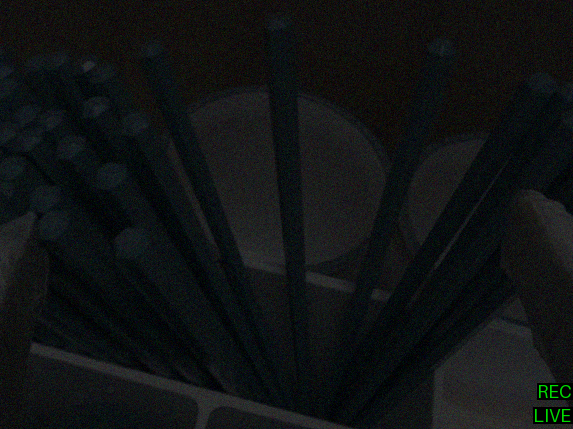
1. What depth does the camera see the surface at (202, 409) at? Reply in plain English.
17.5 cm, roughly.
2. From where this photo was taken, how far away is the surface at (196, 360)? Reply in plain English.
17.6 cm.
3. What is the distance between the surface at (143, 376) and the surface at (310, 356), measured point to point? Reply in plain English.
They're about 6.9 cm apart.
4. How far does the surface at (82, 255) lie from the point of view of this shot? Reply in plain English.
About 11.6 cm from the camera.
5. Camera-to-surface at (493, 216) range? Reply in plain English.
I'd estimate 14.4 cm.
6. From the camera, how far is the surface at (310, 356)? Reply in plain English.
Its depth is about 22.2 cm.
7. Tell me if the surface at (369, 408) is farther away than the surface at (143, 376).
Yes.
